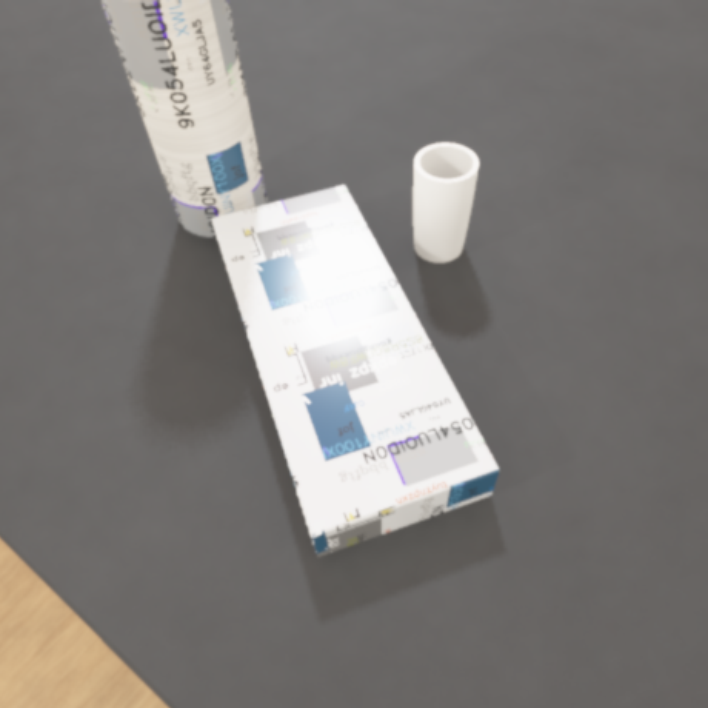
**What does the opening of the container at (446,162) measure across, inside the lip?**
1.1 in

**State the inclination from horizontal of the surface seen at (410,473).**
0°

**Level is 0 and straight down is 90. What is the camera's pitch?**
53°

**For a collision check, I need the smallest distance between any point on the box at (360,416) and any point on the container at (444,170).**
1.0 in

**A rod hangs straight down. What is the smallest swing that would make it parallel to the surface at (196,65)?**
0°

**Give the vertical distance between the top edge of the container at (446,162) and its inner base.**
1.9 in

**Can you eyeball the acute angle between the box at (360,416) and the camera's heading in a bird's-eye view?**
16°

